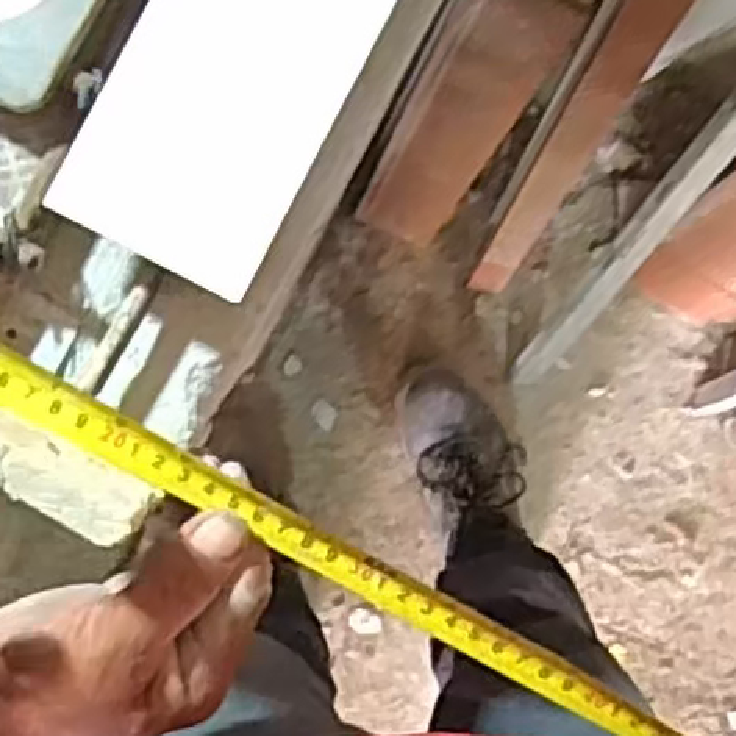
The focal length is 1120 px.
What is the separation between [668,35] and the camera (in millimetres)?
734

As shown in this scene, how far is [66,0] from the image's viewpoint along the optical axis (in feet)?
1.195

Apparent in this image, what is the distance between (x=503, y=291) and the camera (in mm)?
1254

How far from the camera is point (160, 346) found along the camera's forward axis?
1.342 feet

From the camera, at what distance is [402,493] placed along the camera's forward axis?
1.262 metres

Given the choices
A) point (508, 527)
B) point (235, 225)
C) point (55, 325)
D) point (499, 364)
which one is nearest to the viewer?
point (235, 225)

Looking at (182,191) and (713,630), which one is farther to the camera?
(713,630)

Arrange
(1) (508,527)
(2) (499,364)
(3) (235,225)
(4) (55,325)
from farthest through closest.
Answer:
(2) (499,364), (1) (508,527), (4) (55,325), (3) (235,225)

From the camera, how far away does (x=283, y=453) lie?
4.092 ft

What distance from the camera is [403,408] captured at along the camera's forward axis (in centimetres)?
124.5

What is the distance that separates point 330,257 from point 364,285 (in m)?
0.051

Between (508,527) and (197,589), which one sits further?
(508,527)

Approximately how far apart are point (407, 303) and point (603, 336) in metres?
0.237

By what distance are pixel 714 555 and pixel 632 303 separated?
0.314 meters

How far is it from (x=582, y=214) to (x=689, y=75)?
0.641 feet

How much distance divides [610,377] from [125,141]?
39.17 inches

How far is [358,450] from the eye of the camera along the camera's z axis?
125.3 centimetres

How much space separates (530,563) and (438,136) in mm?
412

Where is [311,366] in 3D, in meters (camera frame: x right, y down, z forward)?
(-0.063, -0.002, 1.255)

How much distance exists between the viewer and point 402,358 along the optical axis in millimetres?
1250

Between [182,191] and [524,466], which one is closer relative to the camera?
[182,191]

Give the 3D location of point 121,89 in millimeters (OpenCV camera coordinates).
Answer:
(-81, -91, 365)

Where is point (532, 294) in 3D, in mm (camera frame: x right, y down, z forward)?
(187, -84, 1262)
